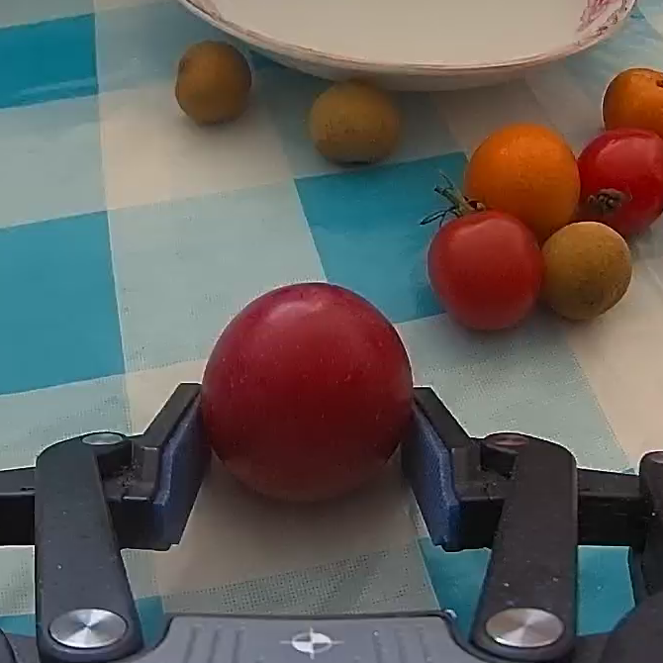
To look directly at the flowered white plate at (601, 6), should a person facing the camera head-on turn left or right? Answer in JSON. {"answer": "left"}
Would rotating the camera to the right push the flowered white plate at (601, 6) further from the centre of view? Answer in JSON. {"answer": "no"}
